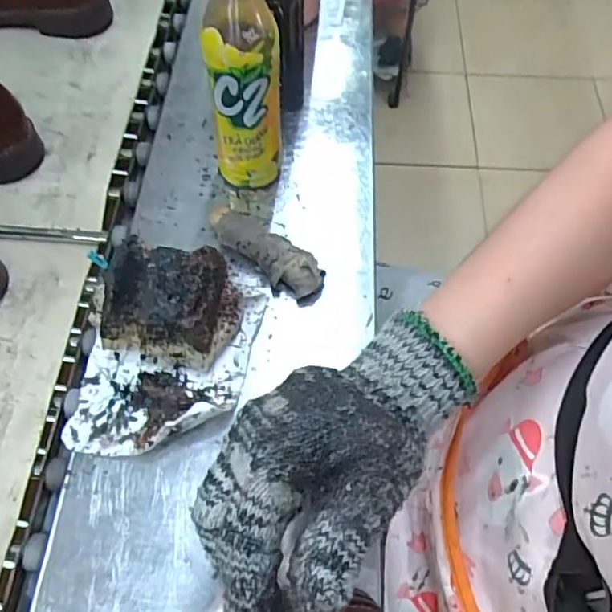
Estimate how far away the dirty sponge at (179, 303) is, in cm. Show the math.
Endpoints: (102, 303), (243, 303)
Actual span ≈ 11.0 cm
Span in pixels = 243 − 102 = 141 px
Focal length ≈ 560 px
Depth = focal length × actual span ÷ span in pixels = 560 × 11.0 ÷ 141 = 43.7 cm
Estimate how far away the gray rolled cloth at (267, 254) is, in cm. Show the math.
Endpoints: (210, 218), (321, 288)
Actual span ≈ 11.7 cm
Span in pixels = √((321 − 210)² + (288 − 218)²) = 131 px
Depth = focal length × actual span ÷ span in pixels = 560 × 11.7 ÷ 131 = 50.0 cm
